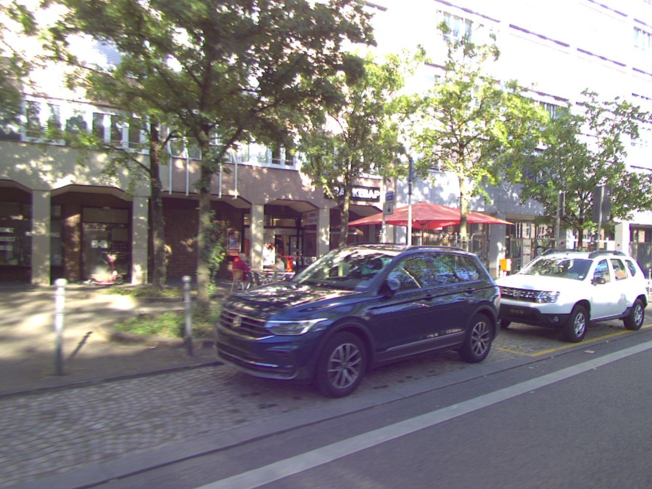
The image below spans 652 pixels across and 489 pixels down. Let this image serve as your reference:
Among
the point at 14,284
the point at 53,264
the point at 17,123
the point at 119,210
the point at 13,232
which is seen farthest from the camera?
the point at 119,210

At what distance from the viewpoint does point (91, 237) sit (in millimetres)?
20700

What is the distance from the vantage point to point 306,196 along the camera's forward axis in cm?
2153

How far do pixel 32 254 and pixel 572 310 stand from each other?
54.8 feet

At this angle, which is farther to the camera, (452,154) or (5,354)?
(452,154)

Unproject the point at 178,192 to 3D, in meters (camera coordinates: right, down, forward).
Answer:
(-5.88, -2.02, 19.75)

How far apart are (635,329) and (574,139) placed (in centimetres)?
1617

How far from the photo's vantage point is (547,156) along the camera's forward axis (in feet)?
80.6

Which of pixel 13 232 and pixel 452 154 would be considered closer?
pixel 452 154

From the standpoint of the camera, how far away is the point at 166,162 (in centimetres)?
1616

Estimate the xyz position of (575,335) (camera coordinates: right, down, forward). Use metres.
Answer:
(4.50, 1.59, 8.54)

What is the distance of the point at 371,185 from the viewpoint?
22929 millimetres

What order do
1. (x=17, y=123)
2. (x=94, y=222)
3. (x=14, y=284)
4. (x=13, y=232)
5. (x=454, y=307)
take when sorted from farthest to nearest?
(x=13, y=232) > (x=94, y=222) > (x=14, y=284) > (x=17, y=123) > (x=454, y=307)

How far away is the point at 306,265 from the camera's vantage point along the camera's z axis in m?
6.84

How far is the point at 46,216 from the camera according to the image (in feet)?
56.2

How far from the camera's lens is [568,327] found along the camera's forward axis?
28.0 ft

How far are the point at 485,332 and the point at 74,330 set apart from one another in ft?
22.3

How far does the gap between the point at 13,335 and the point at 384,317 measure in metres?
6.15

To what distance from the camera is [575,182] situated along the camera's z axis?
21.2 m

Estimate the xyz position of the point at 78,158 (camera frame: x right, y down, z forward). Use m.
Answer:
(-7.30, -2.43, 14.71)

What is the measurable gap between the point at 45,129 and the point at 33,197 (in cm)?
631

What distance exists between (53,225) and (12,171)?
3441 mm

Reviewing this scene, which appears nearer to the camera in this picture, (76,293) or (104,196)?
(76,293)
